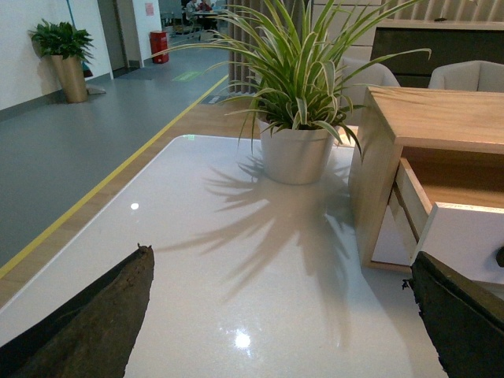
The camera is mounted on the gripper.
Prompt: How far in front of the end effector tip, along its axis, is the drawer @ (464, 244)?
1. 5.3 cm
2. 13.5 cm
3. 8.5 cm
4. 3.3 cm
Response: 2. 13.5 cm

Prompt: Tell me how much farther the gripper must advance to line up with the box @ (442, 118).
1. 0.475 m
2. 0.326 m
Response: 2. 0.326 m

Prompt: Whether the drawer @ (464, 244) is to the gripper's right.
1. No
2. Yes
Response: 2. Yes

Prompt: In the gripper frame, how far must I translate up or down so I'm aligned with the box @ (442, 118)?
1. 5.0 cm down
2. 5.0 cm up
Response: 1. 5.0 cm down

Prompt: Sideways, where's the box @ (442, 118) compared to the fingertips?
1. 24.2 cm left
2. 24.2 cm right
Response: 2. 24.2 cm right

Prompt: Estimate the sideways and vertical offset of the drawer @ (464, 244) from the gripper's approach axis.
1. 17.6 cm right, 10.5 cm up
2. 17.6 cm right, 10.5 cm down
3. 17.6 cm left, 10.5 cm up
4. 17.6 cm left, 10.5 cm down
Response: 2. 17.6 cm right, 10.5 cm down

